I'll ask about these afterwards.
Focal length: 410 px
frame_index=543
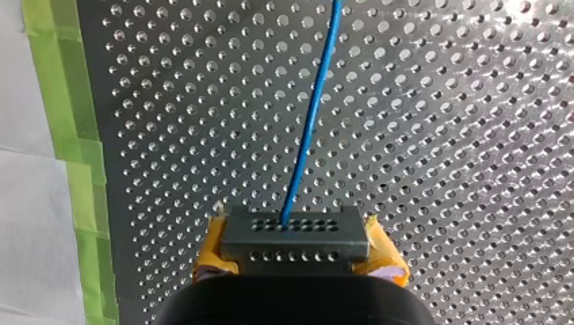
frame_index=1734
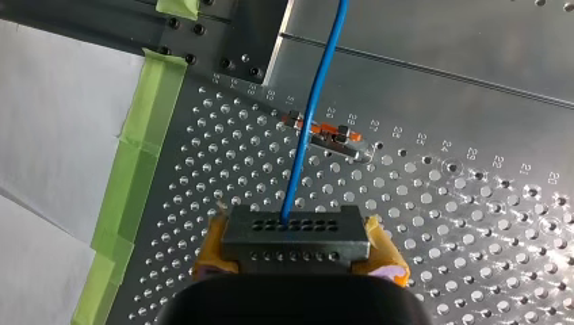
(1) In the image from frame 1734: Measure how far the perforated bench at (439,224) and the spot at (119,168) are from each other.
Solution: 12.4 in
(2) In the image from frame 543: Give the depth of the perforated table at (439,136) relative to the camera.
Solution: 13.9 in
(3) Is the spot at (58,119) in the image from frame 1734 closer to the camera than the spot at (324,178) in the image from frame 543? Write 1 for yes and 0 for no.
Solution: 0
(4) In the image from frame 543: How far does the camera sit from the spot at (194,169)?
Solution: 15.7 in
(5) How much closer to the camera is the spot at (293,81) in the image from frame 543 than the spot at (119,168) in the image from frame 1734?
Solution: 2.9 in
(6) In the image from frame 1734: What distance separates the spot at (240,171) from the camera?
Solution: 15.1 in
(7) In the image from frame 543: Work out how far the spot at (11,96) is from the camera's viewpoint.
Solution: 15.2 in
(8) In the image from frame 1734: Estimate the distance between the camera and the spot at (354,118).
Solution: 13.9 in
